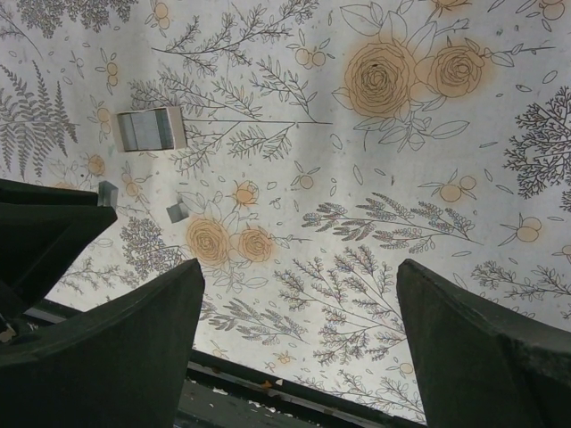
Input: I want to know how far the spot at (291,394) is from the spot at (424,239). Answer in inches. Answer in JSON.
Output: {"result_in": 7.0}
Input: The spot at (4,79) or the spot at (253,201), which one's closer? Answer in JSON.
Output: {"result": "spot at (253,201)"}
Input: Determine whether the spot at (291,394) is located at a distance greater than 5 in from the camera. Answer in JSON.
Output: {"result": true}
